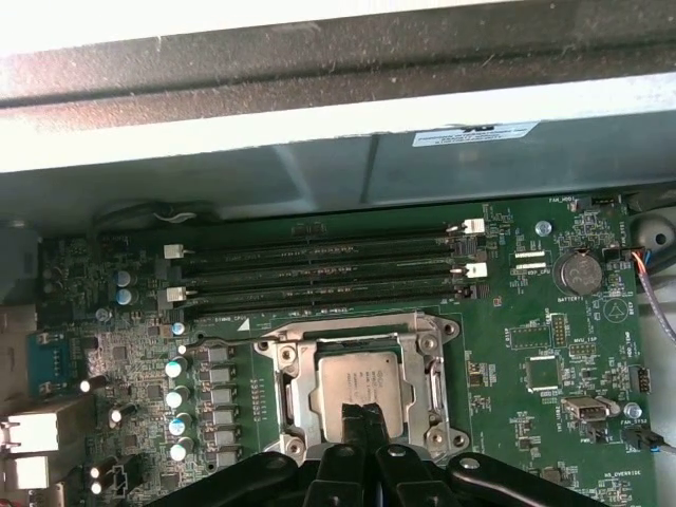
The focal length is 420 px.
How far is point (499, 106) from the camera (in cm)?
6.4
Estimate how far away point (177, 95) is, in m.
0.06
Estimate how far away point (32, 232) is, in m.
0.18
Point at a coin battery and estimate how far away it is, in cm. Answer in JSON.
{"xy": [579, 275], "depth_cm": 20.2}
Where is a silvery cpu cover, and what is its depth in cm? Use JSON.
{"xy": [298, 396], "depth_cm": 20.1}
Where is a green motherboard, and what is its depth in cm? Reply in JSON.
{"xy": [538, 359], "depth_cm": 20.7}
